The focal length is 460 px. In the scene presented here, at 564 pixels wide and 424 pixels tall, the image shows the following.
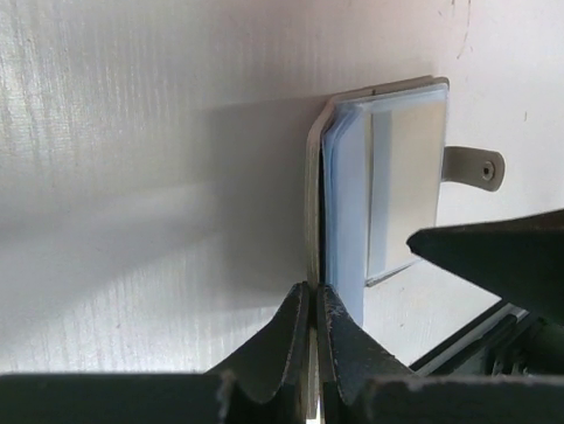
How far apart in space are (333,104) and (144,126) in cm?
8.1

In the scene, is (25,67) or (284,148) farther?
(284,148)

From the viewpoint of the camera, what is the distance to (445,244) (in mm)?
180

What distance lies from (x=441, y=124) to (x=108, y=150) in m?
0.173

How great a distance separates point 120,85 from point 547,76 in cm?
32.8

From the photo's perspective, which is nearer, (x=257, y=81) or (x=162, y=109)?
(x=162, y=109)

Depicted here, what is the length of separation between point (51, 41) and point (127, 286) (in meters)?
0.074

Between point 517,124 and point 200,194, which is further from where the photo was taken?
point 517,124

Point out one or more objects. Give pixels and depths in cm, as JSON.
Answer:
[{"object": "card holder", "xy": [391, 175], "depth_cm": 22.2}, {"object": "snap", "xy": [473, 167], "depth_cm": 24.4}]

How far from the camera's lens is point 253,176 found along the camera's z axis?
0.176 meters

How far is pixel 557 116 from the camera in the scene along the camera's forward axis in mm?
377

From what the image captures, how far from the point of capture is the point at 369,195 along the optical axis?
21.4 centimetres

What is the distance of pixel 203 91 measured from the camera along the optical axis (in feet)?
0.502

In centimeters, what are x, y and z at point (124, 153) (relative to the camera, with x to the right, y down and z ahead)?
(-4.6, -1.7, 14.1)

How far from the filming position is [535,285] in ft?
0.554

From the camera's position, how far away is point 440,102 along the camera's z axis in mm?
232

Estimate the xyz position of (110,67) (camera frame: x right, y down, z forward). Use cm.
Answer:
(-4.7, -4.0, 13.2)

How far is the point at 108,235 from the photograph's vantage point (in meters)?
0.144
